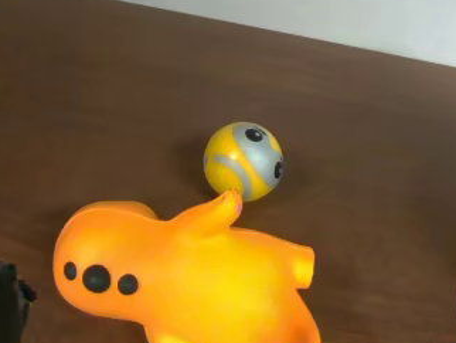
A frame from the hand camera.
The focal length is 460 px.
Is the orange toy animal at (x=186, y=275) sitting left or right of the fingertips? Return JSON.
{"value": "left"}
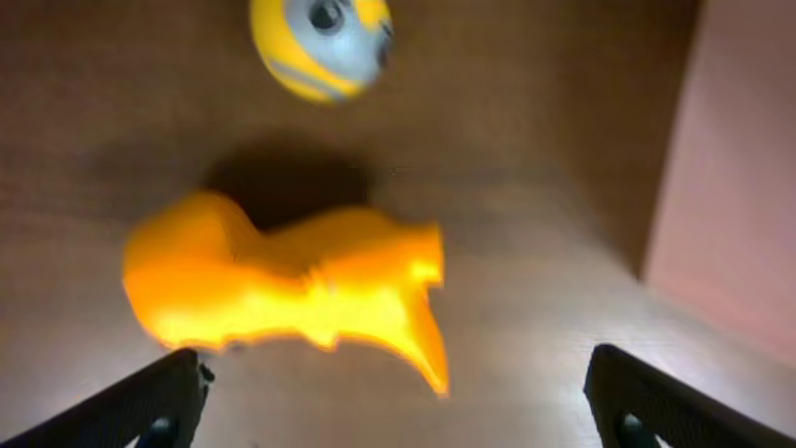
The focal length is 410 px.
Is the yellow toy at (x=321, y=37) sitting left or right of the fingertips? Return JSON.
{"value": "left"}
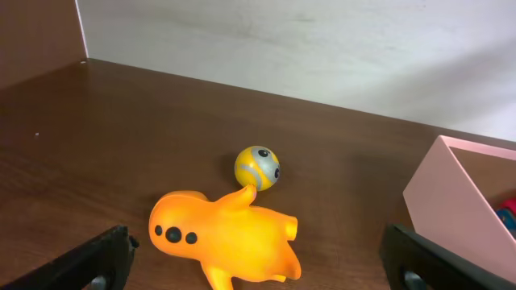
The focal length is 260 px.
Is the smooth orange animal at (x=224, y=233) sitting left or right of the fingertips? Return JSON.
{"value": "left"}
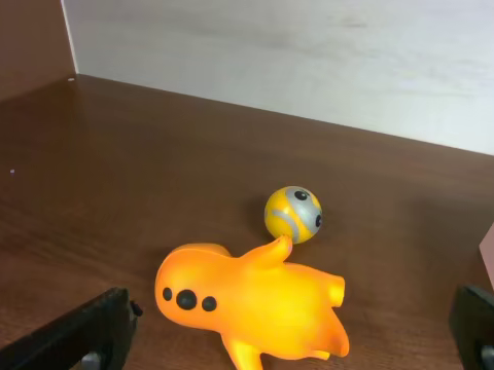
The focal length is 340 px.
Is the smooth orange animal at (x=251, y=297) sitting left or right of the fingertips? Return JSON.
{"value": "left"}
